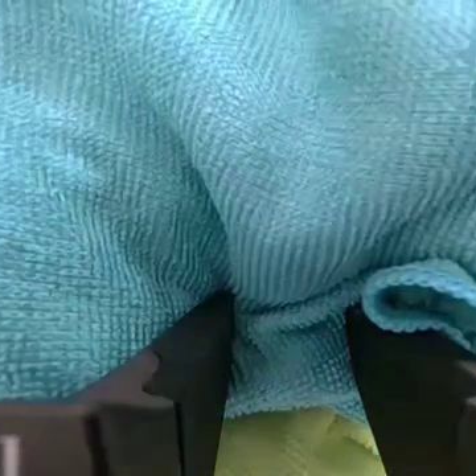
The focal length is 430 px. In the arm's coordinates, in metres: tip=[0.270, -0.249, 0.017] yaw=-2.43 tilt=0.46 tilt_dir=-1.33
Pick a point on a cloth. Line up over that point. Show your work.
Cloth: pixel (290, 298)
Spot straight below the gripper: (298, 307)
Gap right in the picture ≈ -0.007 m
Gap up in the picture ≈ 0.004 m
Picture right, in the arm's axes = (cos(yaw), sin(yaw)) = (cos(-2.43), sin(-2.43)) = (-0.757, -0.653)
Picture up, in the arm's axes = (-sin(yaw), cos(yaw)) = (0.653, -0.757)
Move = gap right · picture right + gap up · picture up = -0.007 · (-0.757, -0.653) + 0.004 · (0.653, -0.757) = (0.008, 0.002) m
New position = tip + move = (0.270, -0.249) + (0.008, 0.002) = (0.278, -0.247) m
Distance to move = √(0.008² + 0.002²) = 0.008 m
Lined up to begin with (within 0.02 m)? 0.008 < 0.02, so yes
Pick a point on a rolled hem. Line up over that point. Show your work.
Rolled hem: pixel (431, 286)
Spot straight below the gripper: (298, 307)
Gap right in the picture ≈ 0.011 m
Gap up in the picture ≈ 0.009 m
Picture right, in the arm's axes = (cos(yaw), sin(yaw)) = (cos(-2.43), sin(-2.43)) = (-0.757, -0.653)
Picture up, in the arm's axes = (-sin(yaw), cos(yaw)) = (0.653, -0.757)
Move = gap right · picture right + gap up · picture up = 0.011 · (-0.757, -0.653) + 0.009 · (0.653, -0.757) = (-0.002, -0.014) m
New position = tip + move = (0.270, -0.249) + (-0.002, -0.014) = (0.268, -0.263) m
Distance to move = √((-0.002)² + (-0.014)²) = 0.014 m
Lined up to begin with (within 0.02 m)? 0.014 < 0.02, so yes
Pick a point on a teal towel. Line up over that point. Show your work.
Teal towel: pixel (271, 158)
Spot straight below the gripper: (298, 307)
Gap right in the picture ≈ -0.015 m
Gap up in the picture ≈ 0.031 m
Picture right, in the arm's axes = (cos(yaw), sin(yaw)) = (cos(-2.43), sin(-2.43)) = (-0.757, -0.653)
Picture up, in the arm's axes = (-sin(yaw), cos(yaw)) = (0.653, -0.757)
Move = gap right · picture right + gap up · picture up = -0.015 · (-0.757, -0.653) + 0.031 · (0.653, -0.757) = (0.032, -0.014) m
New position = tip + move = (0.270, -0.249) + (0.032, -0.014) = (0.302, -0.263) m
Distance to move = √(0.032² + (-0.014)²) = 0.035 m
Lined up to begin with (within 0.02 m)? 0.035 ≥ 0.02, so no
